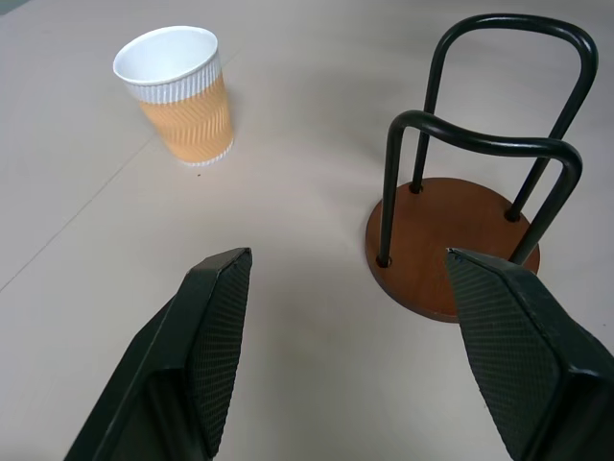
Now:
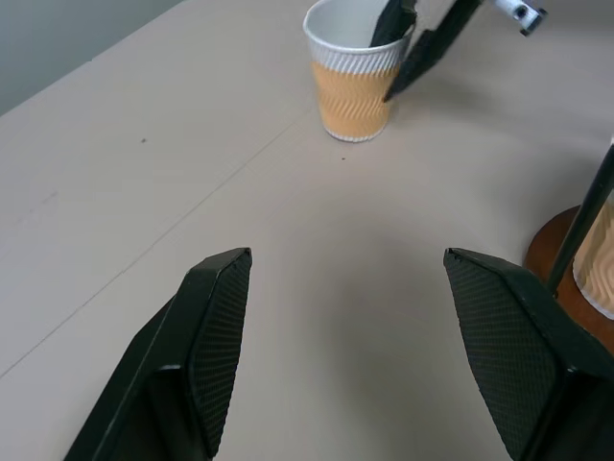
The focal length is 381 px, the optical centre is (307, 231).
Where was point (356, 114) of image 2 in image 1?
[199, 137]
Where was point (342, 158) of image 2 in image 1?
[195, 180]
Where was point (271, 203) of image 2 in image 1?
[130, 235]
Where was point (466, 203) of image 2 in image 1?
[312, 201]
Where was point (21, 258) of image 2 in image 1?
out of view
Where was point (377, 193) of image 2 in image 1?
[233, 207]
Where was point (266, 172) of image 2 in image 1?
[118, 206]
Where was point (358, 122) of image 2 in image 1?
[202, 144]
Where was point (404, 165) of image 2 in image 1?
[253, 178]
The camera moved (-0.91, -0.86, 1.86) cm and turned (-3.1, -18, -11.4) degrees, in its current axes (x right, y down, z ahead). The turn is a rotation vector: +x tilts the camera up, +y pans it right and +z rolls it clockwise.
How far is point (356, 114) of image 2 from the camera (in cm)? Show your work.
Match in image 1: (199, 137)
Lens distortion: small
With the camera's turn undone = (199, 137) rotated by (3.1, 18, 11.4) degrees = (342, 110)
Disparity in x = 342 - 356 = -14 px
Pixels from centre = 342 - 307 = 35 px
Depth = (focal length · move right - pixels from centre · move ahead) / disparity = (381 · (-0.91) - 35 · 1.86) / (-14) = (-346.71 - 65.1) / (-14) = -411.81 / (-14) = 29.4 cm
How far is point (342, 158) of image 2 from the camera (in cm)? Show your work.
Match in image 1: (195, 180)
Lens distortion: small
With the camera's turn undone = (195, 180) rotated by (3.1, 18, 11.4) degrees = (330, 152)
Disparity in x = 330 - 342 = -12 px
Pixels from centre = 330 - 307 = 23 px
Depth = (focal length · move right - pixels from centre · move ahead) / disparity = (381 · (-0.91) - 23 · 1.86) / (-12) = (-346.71 - 42.78) / (-12) = -389.49 / (-12) = 32.5 cm
